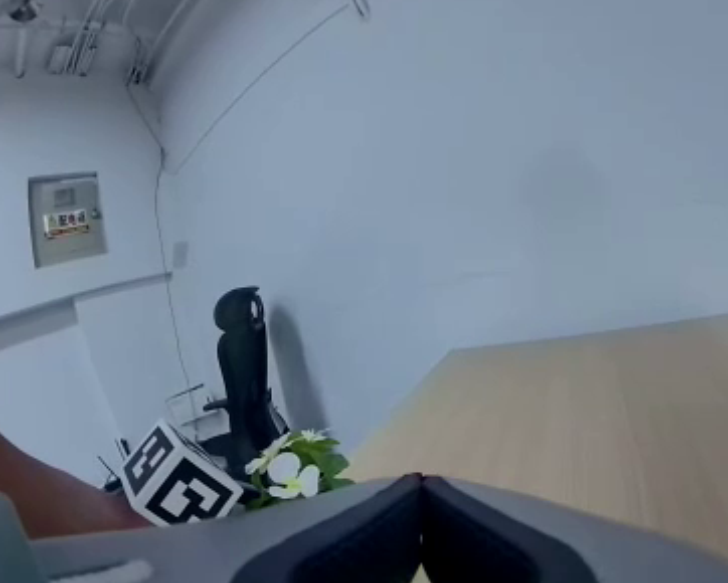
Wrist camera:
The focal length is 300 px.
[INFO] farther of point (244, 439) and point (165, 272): point (165, 272)
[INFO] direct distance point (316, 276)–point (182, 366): 1.3 m
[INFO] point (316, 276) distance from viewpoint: 1.3 m
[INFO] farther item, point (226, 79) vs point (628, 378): point (226, 79)
